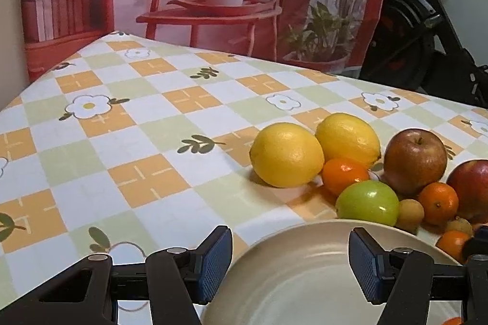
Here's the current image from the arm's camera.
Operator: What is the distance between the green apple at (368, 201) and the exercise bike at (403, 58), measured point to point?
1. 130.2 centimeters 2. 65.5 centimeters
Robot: 1. 130.2 centimeters
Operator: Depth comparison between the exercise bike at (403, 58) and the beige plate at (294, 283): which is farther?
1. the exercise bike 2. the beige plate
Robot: 1. the exercise bike
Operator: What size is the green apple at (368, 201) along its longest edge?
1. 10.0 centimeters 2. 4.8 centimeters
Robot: 2. 4.8 centimeters
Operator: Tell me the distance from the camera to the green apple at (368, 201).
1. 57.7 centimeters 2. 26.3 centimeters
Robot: 2. 26.3 centimeters
